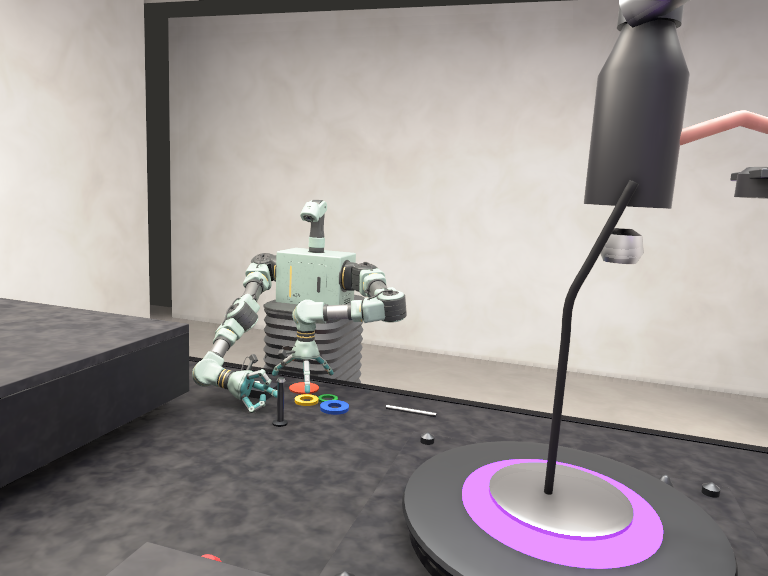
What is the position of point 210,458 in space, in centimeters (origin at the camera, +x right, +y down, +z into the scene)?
(-43.5, 42.8, 143.2)

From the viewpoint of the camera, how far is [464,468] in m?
1.209

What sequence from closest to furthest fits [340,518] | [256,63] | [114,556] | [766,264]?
[114,556]
[340,518]
[766,264]
[256,63]

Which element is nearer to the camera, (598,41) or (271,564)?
(271,564)

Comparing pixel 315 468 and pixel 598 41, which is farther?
pixel 598 41

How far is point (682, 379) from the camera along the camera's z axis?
4651 mm

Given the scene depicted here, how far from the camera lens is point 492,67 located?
473.6cm

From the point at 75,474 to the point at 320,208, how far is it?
1.234 m

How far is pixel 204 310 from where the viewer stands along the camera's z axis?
5947mm

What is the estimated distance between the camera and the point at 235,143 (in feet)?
18.218

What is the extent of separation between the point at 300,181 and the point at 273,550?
4.613 meters

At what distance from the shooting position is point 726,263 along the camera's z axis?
4.432 meters

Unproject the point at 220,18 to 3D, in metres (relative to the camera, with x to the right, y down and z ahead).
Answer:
(-1.549, -2.553, 5.405)

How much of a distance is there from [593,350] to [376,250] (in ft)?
6.854

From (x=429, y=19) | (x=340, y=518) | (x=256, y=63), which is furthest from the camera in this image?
(x=256, y=63)

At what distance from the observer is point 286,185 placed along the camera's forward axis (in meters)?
5.456

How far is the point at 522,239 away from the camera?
4869 mm

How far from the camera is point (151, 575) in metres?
0.710

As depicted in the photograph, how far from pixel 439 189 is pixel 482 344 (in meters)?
1.431

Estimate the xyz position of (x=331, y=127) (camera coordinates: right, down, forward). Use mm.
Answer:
(-482, -1472, 5234)

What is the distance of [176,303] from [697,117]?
5101mm

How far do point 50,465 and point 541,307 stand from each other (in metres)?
4.155

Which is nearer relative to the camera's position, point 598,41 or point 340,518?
point 340,518
